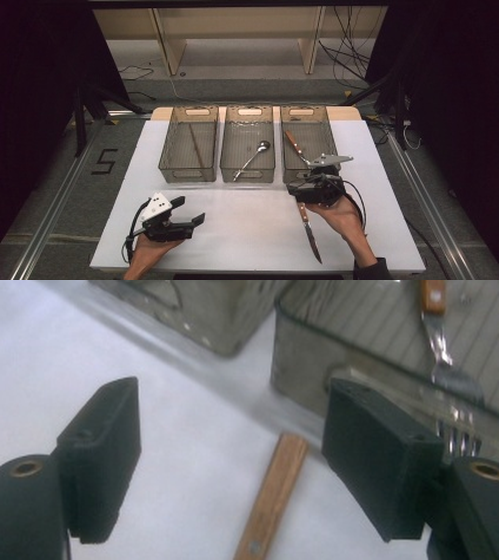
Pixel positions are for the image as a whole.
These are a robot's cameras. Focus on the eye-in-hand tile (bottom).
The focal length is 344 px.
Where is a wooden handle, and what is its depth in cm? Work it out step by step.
Pixel: (269, 499)
Edge pixels: (257, 497), (285, 508)
Size in pixels = sqrt((285 - 257)**2 + (508 - 497)**2) = 30 px
Actual size ~ 1.5 cm
Depth = focal length * actual size / size in pixels = 344 * 1.5 / 30 = 17.2 cm
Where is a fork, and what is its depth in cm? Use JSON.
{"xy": [436, 290], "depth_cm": 22.5}
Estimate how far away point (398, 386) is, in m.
0.14
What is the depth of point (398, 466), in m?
0.07
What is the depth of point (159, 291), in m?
0.27
